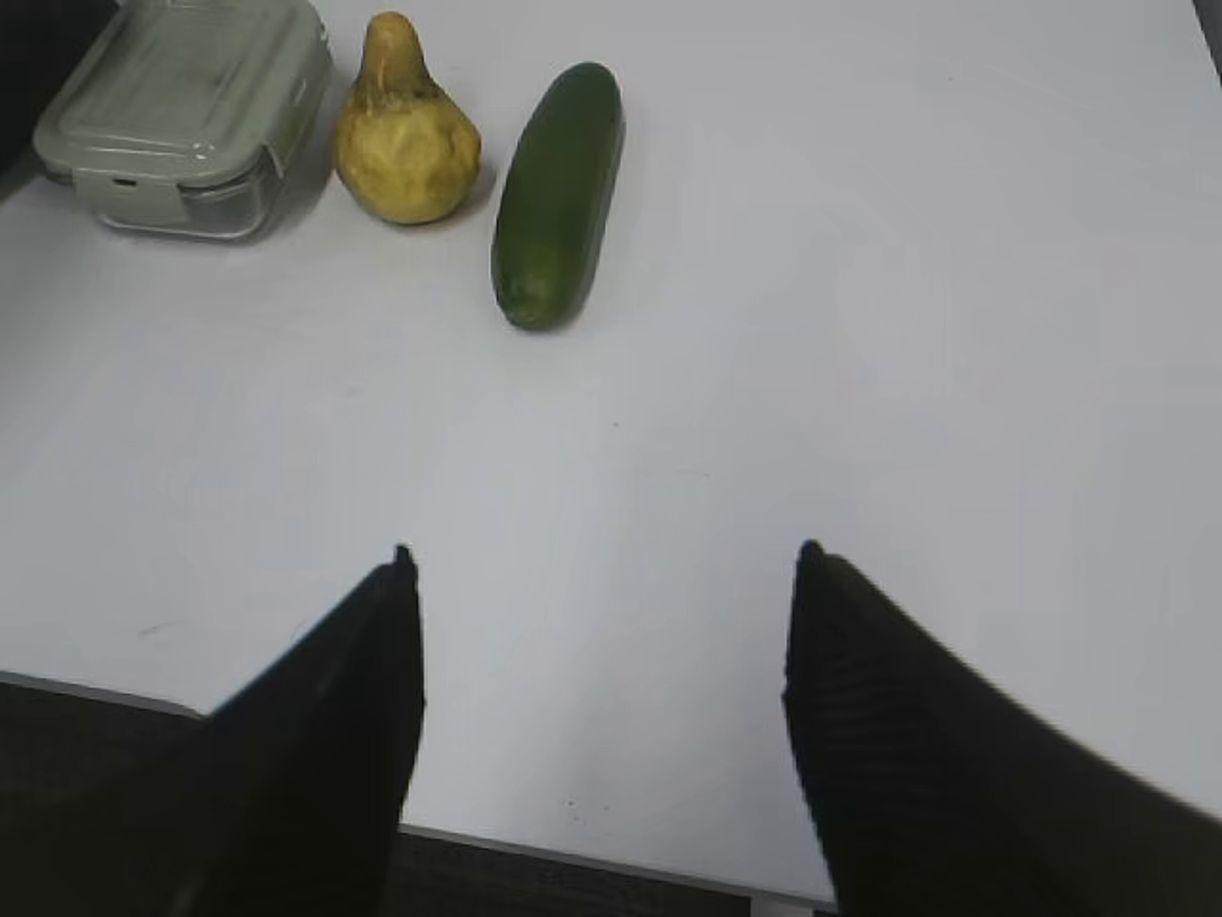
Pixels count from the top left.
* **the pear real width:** 6.0 cm
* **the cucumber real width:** 5.0 cm
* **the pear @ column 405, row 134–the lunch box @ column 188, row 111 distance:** 9.4 cm
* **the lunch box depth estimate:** 41.1 cm
